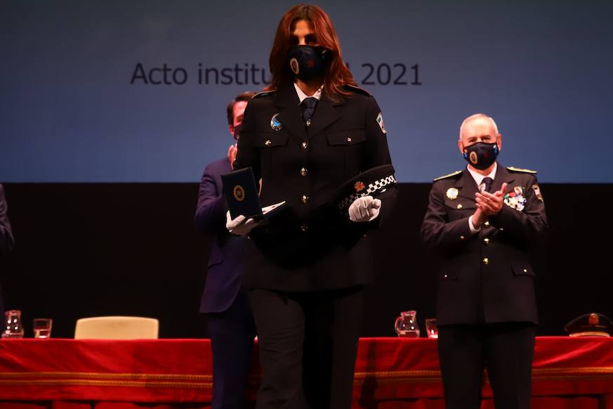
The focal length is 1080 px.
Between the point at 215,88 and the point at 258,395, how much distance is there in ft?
11.3

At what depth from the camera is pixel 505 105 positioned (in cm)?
636

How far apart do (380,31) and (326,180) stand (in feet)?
10.5

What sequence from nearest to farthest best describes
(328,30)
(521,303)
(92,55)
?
(328,30) → (521,303) → (92,55)

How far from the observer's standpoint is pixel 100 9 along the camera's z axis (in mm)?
6327

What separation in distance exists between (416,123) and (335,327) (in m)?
3.24

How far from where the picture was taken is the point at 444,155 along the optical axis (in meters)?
6.34

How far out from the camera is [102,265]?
649cm

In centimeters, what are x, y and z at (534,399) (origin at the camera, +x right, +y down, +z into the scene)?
(99, 85, 472)

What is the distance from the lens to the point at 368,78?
6.37 m

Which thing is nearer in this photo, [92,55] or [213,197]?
[213,197]

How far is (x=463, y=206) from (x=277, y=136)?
1470mm

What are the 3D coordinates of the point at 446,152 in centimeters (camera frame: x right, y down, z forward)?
(82, -31, 634)

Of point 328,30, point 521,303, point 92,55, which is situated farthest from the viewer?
point 92,55

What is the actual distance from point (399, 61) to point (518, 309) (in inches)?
94.2

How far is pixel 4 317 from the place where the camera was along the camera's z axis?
459 centimetres

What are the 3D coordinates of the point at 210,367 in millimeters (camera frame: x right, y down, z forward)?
(-422, 714, 4701)

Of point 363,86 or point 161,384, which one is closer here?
point 161,384

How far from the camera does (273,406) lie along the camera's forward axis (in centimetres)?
315

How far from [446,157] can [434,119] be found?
234 mm

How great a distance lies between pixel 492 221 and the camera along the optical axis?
444cm

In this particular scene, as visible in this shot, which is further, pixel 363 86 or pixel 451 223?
pixel 363 86

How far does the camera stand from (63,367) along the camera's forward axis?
4.67 meters
